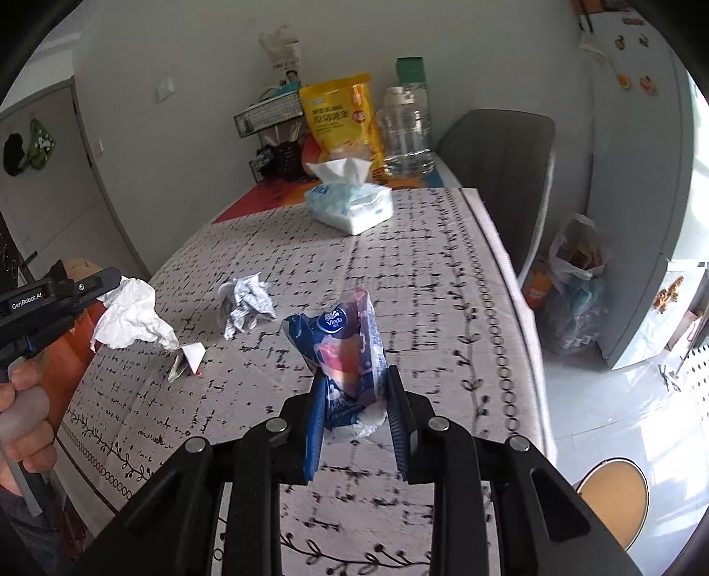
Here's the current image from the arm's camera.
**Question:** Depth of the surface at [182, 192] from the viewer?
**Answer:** 42.1 in.

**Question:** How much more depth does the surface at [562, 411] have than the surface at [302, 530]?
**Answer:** 23.4 in.

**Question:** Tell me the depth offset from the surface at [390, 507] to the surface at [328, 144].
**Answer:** 19.3 in.

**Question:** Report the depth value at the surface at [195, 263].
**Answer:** 18.9 in.

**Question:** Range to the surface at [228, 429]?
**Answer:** 8.1 in.

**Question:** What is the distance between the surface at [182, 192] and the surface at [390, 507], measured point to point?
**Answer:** 57.0 in.

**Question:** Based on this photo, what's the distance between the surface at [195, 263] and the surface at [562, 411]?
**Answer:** 47.8 in.

